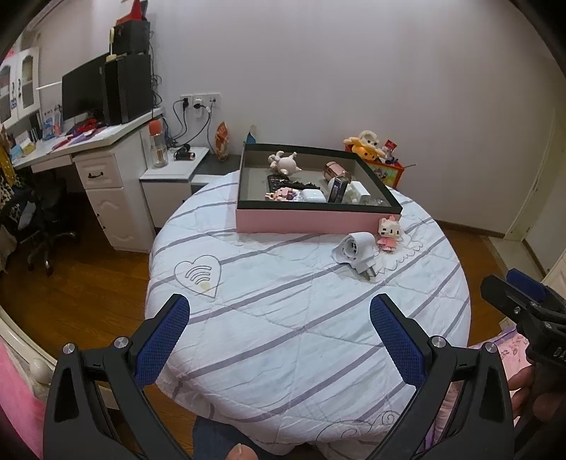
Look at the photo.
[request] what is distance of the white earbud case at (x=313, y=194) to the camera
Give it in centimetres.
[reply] 39.2cm
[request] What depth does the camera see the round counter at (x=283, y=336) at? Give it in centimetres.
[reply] 22.0cm
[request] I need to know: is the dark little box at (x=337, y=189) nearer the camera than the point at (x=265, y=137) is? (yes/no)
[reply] yes
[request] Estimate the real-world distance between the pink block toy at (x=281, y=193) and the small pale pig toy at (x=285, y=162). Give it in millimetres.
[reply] 121mm
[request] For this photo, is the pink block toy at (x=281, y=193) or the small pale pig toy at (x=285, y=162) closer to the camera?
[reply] the pink block toy
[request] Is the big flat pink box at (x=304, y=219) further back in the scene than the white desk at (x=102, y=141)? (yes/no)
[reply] no
